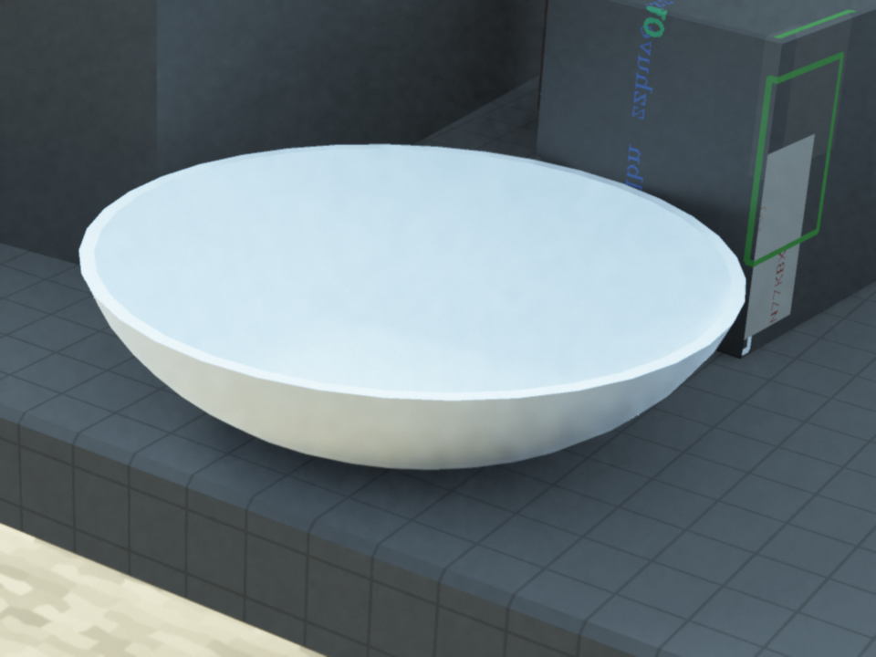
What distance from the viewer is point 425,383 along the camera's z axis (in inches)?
17.83

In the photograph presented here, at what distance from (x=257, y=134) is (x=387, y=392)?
0.167 m

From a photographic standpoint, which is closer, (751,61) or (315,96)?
(751,61)

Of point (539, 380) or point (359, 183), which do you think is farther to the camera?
point (359, 183)

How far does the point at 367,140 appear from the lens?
584 millimetres

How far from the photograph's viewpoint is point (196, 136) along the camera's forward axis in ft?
1.653

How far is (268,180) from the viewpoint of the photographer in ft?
1.617

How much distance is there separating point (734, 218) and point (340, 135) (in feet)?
0.454

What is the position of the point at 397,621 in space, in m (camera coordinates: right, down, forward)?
(-0.008, 0.057, 0.397)

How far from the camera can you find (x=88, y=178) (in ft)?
1.649

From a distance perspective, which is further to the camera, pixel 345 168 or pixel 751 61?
pixel 345 168

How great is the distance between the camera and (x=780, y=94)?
0.458m

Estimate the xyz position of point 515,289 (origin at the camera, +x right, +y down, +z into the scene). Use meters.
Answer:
(0.018, -0.009, 0.490)

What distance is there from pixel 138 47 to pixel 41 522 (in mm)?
115

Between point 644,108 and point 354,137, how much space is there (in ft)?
0.397

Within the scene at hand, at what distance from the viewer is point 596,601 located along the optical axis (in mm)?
381

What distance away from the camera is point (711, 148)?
471 millimetres
